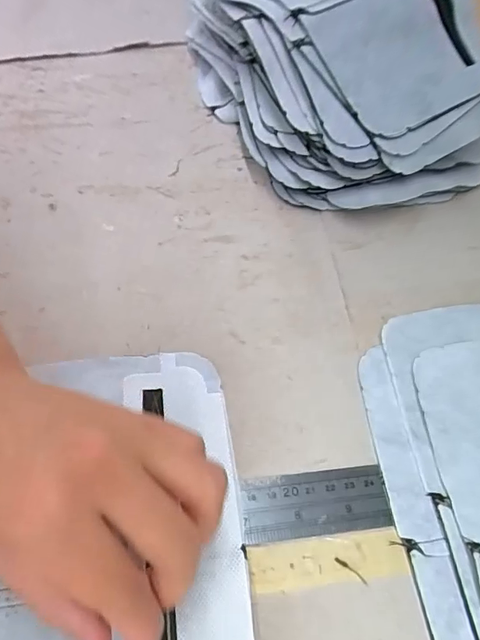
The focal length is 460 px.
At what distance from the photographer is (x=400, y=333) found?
27.2 centimetres

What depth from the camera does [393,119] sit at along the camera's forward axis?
0.921 ft

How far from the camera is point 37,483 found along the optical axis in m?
0.147

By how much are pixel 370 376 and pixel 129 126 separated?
9.51 inches

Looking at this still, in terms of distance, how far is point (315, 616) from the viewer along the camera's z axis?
207 mm

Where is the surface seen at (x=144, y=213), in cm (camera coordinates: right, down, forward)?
(-6.4, -7.1, 29.9)

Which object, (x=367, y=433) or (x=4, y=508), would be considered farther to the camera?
(x=367, y=433)

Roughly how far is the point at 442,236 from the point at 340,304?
92 millimetres

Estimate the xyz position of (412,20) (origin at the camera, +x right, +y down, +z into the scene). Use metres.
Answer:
(0.109, -0.189, 0.289)

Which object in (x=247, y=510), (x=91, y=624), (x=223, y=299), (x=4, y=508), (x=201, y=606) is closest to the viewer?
(x=4, y=508)

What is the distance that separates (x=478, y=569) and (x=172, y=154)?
0.299 meters

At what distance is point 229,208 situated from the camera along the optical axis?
0.304 meters

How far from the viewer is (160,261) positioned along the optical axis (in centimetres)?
28.5

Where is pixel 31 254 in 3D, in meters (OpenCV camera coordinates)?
(-0.129, -0.040, 0.277)

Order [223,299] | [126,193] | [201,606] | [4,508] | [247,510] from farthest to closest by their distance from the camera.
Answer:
[126,193]
[223,299]
[247,510]
[201,606]
[4,508]

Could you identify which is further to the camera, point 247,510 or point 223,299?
point 223,299

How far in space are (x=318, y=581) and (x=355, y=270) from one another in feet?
0.576

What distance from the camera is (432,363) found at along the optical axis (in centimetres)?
26.3

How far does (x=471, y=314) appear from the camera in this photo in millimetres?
280

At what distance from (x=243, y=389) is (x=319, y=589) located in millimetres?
101

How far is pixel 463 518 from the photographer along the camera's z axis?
0.741 ft

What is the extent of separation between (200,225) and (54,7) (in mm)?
403

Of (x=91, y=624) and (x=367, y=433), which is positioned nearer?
(x=91, y=624)
